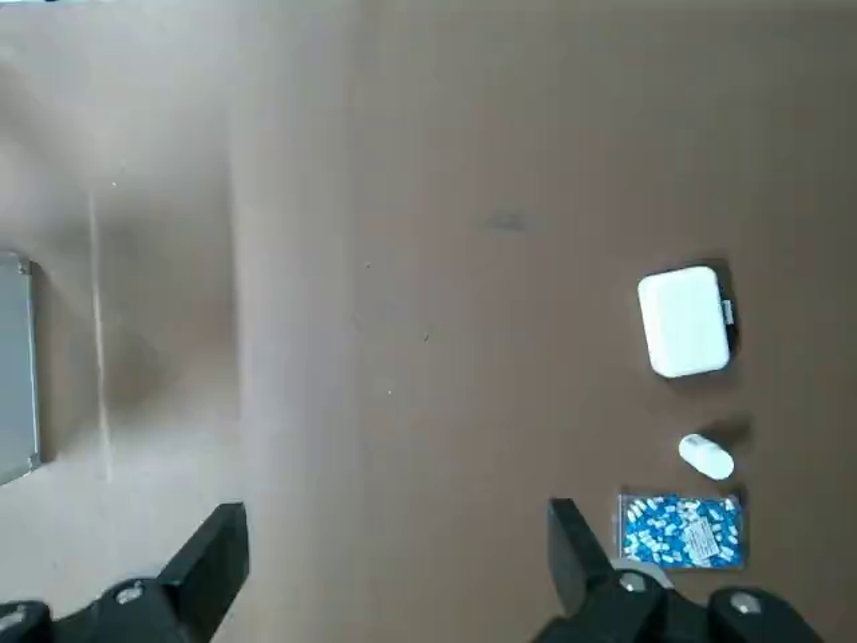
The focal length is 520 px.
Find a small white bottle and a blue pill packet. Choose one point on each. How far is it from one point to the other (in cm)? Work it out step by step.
Small white bottle: pixel (706, 456), depth ≈ 52.4 cm
Blue pill packet: pixel (667, 529), depth ≈ 56.6 cm
Offset across the image ≈ 9.4 cm
Depth offset = 56.6 − 52.4 = 4.2 cm
Distance = √(offset across the image² + depth offset²) = √(9.4² + 4.2²) = 10.3 cm
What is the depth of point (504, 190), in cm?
56.1
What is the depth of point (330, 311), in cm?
57.6
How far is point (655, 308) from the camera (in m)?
0.537
